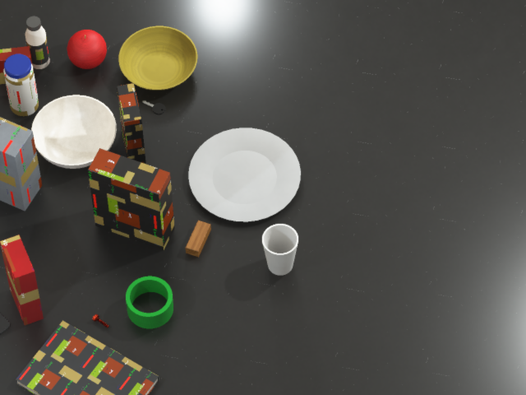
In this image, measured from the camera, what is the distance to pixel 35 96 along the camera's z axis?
463.1cm

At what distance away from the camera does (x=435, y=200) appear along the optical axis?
14.890 ft

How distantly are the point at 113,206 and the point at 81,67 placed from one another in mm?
416

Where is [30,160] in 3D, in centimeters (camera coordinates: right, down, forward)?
(-46.8, -7.5, 445.2)

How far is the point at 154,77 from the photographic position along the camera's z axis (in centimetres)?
470.8

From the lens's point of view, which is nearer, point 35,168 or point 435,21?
point 35,168

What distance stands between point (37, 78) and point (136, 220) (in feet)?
1.56

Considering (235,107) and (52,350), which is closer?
(52,350)

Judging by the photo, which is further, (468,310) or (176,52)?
(176,52)

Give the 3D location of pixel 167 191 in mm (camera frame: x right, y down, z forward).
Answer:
(-189, -12, 4357)

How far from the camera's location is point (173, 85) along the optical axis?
4680 millimetres

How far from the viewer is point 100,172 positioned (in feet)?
14.21

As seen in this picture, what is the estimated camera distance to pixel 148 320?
435.4 centimetres

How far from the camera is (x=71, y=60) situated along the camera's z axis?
4698 millimetres

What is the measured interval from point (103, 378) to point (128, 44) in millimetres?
796

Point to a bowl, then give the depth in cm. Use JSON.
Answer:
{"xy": [158, 58], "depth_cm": 473.7}

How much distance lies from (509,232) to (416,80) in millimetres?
420

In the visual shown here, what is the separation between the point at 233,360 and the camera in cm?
434.1
